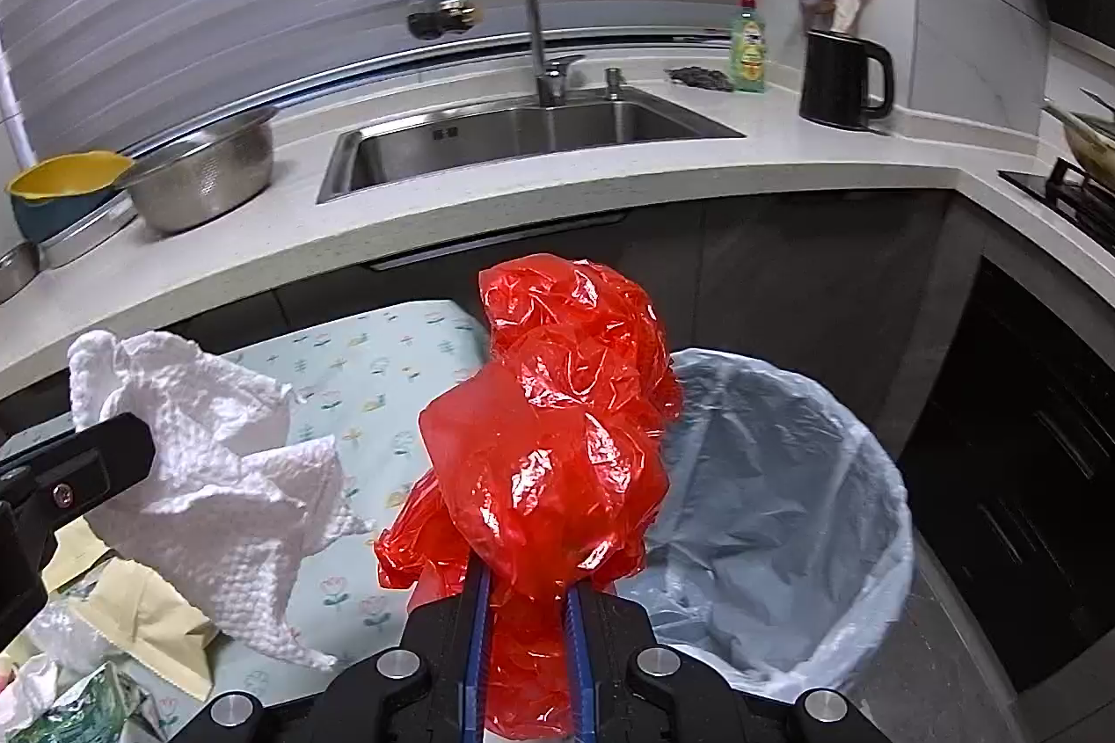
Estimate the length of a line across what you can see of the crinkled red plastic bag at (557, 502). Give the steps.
True size ≈ 5.0 cm
Edge pixels: (428, 457), (646, 534)
Apparent size = √((646 - 428)² + (534 - 457)²) = 231 px
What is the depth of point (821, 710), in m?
0.062
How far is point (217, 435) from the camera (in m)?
0.139
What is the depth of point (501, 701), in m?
0.121
